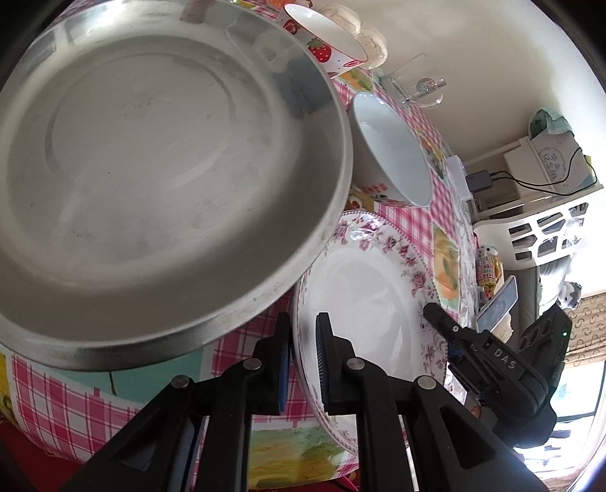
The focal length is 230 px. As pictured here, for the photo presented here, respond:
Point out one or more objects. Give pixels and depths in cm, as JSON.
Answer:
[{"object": "big steel plate", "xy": [151, 170], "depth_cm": 8.1}, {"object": "phone", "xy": [496, 306], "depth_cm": 36.6}]

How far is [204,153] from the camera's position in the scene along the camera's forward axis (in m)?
0.10

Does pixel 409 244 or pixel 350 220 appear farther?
pixel 409 244

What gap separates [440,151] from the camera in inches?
17.19

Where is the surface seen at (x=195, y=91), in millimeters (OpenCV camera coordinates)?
(-63, -100, 100)

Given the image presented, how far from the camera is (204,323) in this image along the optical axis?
6.1 cm

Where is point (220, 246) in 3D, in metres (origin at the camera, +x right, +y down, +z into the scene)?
(-0.036, -0.006, 0.100)

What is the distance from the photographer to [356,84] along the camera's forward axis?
0.867 ft

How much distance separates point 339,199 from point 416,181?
0.15 meters

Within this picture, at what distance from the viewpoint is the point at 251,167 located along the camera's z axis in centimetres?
11.8

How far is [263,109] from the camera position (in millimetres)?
125

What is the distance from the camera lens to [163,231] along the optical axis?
0.281ft

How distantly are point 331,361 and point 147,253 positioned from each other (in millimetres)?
86

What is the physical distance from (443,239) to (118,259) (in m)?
0.39

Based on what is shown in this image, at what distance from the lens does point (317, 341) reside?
109 mm

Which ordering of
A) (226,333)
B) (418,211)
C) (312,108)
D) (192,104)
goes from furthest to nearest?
1. (418,211)
2. (312,108)
3. (192,104)
4. (226,333)

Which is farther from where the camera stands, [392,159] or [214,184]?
[392,159]

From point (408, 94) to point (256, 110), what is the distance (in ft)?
1.34
